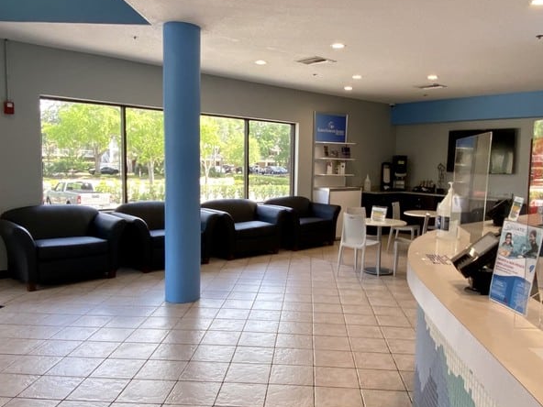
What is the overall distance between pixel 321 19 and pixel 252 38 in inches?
41.8

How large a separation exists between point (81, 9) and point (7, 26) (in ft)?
2.99

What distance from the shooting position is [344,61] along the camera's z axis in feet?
20.6

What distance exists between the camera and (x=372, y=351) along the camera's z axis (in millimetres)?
3702

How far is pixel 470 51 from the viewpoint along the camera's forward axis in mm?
5405

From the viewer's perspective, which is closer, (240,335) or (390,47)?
(240,335)

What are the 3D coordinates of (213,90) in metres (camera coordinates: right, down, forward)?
(-0.92, -1.82, 7.71)

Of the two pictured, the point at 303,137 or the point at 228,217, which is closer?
the point at 228,217

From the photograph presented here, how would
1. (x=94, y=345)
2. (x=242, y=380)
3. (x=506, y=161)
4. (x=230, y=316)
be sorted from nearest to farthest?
1. (x=242, y=380)
2. (x=94, y=345)
3. (x=230, y=316)
4. (x=506, y=161)

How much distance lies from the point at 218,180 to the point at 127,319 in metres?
4.08

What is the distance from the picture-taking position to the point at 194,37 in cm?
485

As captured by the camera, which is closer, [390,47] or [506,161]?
[390,47]

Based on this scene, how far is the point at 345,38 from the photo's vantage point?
5.08 m

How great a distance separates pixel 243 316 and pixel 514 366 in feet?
11.5

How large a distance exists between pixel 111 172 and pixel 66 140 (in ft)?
2.39

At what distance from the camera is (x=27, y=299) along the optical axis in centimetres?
508

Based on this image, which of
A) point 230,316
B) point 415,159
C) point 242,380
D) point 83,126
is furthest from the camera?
point 415,159

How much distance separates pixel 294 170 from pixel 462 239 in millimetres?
6356

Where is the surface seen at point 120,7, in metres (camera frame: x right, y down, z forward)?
(-1.52, -1.99, 4.95)

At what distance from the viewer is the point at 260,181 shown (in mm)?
8729

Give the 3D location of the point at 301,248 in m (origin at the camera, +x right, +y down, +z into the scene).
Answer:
(0.54, 0.80, 8.10)

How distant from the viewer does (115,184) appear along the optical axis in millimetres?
6917

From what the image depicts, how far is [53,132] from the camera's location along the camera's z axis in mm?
6371
